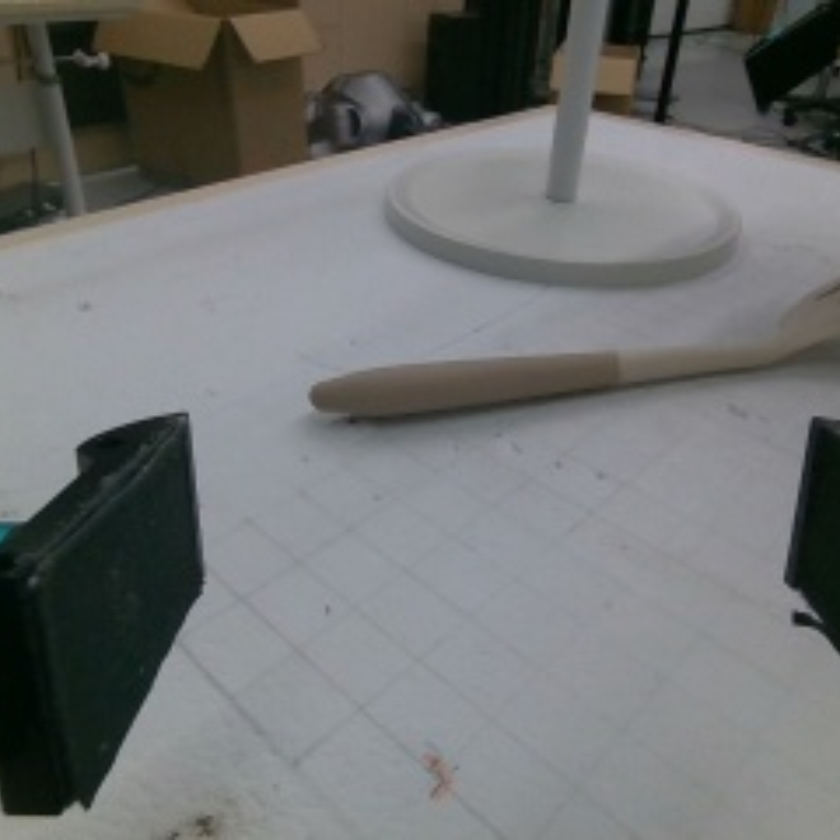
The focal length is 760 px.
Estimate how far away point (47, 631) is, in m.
0.063
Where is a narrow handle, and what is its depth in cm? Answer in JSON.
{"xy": [439, 386], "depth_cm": 27.4}
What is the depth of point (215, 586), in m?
0.211
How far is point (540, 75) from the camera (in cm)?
317.6
